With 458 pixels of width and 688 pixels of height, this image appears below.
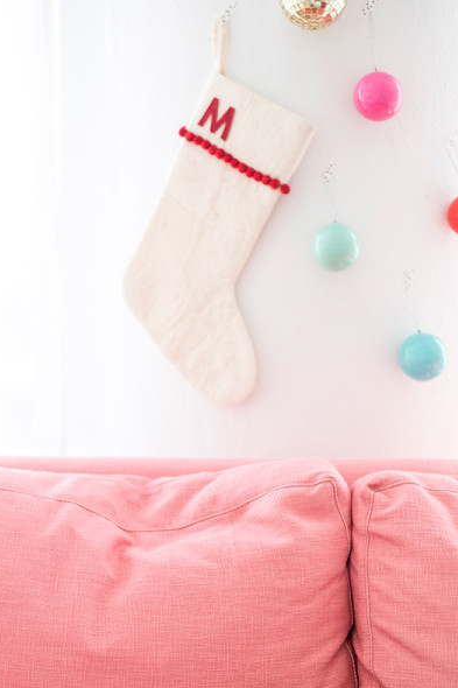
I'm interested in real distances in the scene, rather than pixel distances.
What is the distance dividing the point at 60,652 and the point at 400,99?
1231 millimetres

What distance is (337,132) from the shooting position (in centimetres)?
172

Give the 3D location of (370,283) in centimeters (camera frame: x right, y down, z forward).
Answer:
(30, -12, 174)

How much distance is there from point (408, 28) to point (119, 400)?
983 millimetres

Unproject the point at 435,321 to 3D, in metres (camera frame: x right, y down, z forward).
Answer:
(0.43, -0.05, 1.74)

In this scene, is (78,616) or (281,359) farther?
(281,359)

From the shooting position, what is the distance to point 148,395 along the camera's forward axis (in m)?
1.76

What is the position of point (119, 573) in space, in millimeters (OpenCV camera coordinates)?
(-149, 312, 1087)

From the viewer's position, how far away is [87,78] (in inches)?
77.1

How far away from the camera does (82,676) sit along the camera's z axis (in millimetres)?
996

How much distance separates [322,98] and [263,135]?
0.14 metres

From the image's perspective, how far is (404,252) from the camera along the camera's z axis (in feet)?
5.69

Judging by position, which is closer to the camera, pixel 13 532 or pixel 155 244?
pixel 13 532

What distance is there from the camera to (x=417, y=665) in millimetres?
1036

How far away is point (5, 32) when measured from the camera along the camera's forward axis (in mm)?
1820

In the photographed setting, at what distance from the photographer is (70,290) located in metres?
1.95

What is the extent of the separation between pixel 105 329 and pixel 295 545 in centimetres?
97

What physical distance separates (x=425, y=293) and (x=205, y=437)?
556mm

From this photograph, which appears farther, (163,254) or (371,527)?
(163,254)

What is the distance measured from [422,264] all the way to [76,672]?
1116mm

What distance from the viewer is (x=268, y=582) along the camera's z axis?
41.9 inches
